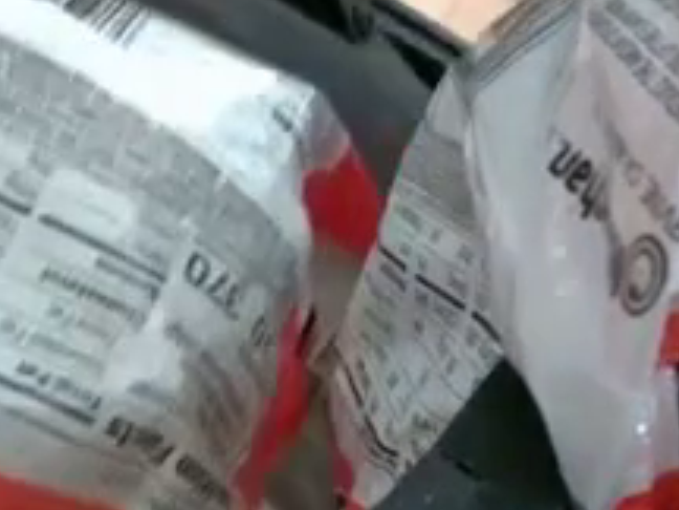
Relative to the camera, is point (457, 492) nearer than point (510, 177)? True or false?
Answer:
true
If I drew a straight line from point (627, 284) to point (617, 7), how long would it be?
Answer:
2.9 centimeters
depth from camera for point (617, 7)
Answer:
9.6 centimeters
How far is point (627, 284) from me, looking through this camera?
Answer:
8.6 centimeters
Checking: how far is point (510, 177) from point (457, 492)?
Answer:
4.3 centimeters
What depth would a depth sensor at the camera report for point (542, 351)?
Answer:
9.2 centimeters
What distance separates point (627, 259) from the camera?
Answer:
8.7 centimeters
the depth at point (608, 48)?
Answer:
9.4 centimeters
